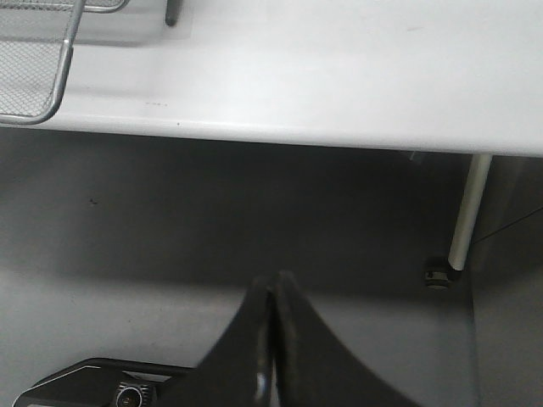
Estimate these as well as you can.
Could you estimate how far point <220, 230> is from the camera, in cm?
about 111 centimeters
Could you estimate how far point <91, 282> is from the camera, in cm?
about 109 centimeters
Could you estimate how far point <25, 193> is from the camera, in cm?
about 116 centimeters
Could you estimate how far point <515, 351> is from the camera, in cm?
about 75 centimeters
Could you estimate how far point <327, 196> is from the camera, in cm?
about 111 centimeters
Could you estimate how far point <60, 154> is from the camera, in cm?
about 120 centimeters
